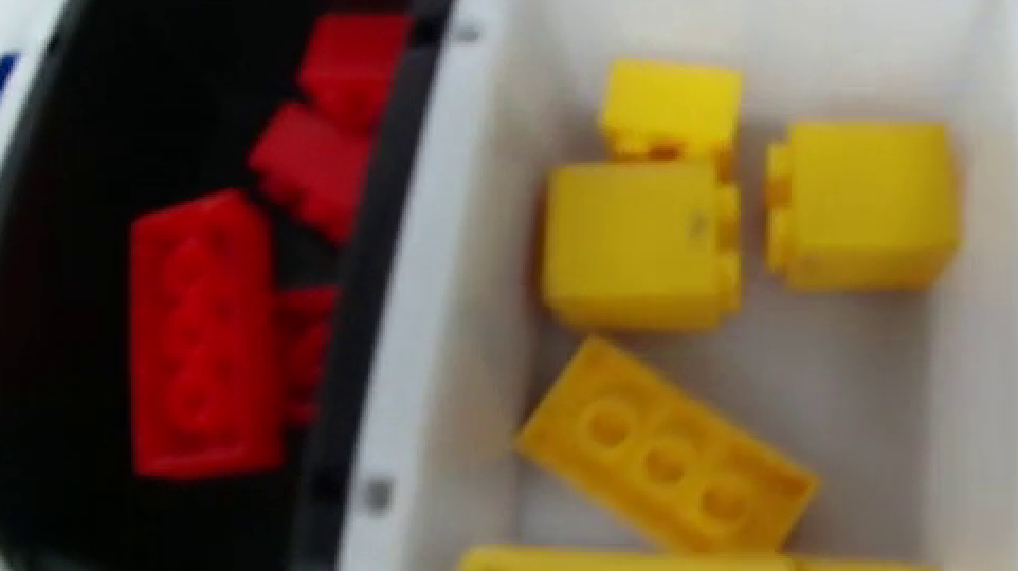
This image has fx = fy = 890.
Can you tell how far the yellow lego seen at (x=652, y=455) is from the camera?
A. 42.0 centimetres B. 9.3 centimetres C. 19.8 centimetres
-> C
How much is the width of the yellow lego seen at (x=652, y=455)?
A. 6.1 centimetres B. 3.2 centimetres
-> B
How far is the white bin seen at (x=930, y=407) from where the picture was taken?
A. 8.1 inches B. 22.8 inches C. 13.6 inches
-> A
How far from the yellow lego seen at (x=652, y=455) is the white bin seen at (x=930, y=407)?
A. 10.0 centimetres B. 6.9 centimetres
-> B
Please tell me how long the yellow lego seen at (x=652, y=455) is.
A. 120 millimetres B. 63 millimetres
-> B
